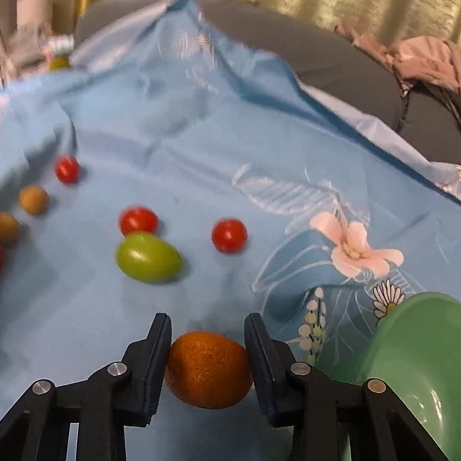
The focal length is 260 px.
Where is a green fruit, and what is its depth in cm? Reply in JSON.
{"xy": [145, 257], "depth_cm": 16.4}
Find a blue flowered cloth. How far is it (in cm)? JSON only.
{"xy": [180, 120], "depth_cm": 28.2}
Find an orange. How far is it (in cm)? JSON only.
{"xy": [208, 374], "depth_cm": 9.5}
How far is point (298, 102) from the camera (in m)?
0.388
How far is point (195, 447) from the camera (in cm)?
11.7
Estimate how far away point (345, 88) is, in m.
0.360
